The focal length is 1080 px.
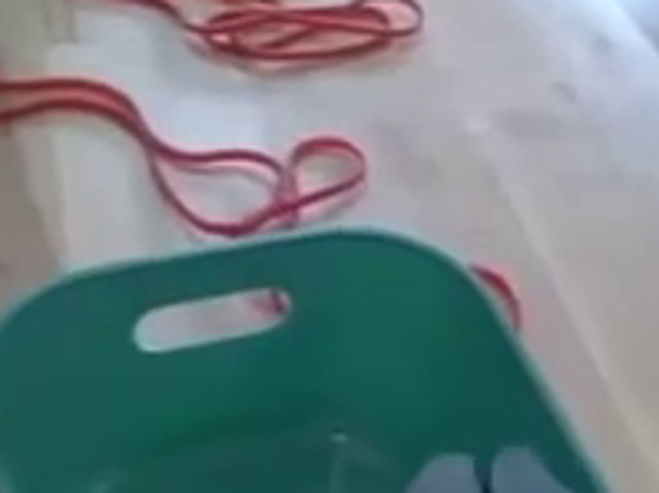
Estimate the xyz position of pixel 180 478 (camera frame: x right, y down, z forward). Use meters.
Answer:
(-0.034, 0.054, 0.248)

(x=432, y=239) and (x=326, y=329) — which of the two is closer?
(x=326, y=329)

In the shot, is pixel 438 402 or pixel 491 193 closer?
pixel 438 402

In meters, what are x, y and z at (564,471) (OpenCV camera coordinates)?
(0.043, 0.042, 0.194)

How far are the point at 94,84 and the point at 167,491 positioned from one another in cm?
16.3

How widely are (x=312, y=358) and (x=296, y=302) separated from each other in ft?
0.050

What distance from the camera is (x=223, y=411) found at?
251 mm

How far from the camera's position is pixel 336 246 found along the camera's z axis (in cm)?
23.5

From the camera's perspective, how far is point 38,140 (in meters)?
0.342

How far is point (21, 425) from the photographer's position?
221mm

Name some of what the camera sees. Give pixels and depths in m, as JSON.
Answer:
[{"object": "teal-green basket", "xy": [269, 481], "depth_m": 0.249}]

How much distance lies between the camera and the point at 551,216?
0.333m

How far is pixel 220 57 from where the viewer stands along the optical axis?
38.1 centimetres

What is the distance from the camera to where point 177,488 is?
0.809 ft

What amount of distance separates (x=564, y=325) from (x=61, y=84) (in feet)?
0.597

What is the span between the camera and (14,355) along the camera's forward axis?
215mm

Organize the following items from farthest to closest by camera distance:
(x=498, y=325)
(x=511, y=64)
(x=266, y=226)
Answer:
(x=511, y=64), (x=266, y=226), (x=498, y=325)

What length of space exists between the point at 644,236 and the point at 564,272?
0.034m
